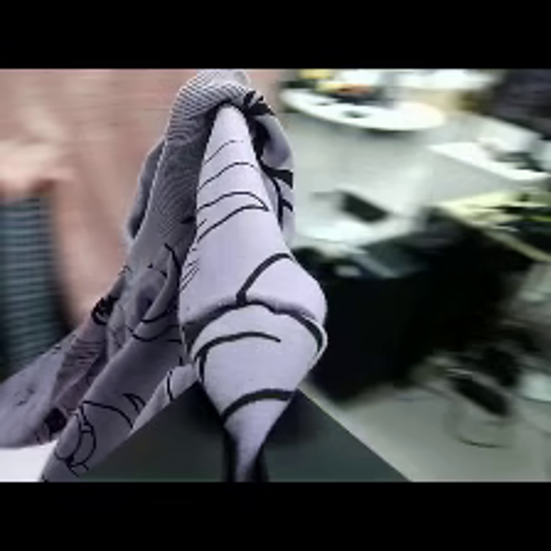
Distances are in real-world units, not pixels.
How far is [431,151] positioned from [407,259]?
2.140 m

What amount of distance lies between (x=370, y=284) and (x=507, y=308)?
64.1 cm

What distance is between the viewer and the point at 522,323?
2227 millimetres

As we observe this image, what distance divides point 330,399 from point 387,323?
38.8 cm

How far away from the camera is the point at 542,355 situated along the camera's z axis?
7.344 feet

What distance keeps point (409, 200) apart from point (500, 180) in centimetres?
72.6

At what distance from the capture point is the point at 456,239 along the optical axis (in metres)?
2.257

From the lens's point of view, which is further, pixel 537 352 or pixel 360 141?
pixel 360 141

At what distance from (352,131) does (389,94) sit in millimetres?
494

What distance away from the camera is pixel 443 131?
420.3cm

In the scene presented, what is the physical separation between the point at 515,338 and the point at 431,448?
0.592 metres

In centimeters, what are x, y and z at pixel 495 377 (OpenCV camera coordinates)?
(107.3, 29.9, 236.0)

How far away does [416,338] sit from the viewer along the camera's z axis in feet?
7.699

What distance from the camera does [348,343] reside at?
2.173 m

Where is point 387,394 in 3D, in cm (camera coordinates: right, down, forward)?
(61.3, 36.6, 232.5)

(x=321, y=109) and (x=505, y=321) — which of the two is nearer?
(x=505, y=321)

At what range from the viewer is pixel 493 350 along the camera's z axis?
2330mm

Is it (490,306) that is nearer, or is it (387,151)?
(490,306)

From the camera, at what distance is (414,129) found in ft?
13.510

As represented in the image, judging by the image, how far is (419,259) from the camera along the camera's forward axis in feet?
6.983

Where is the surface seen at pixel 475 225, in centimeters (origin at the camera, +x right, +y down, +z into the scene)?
(92.0, -31.5, 219.0)
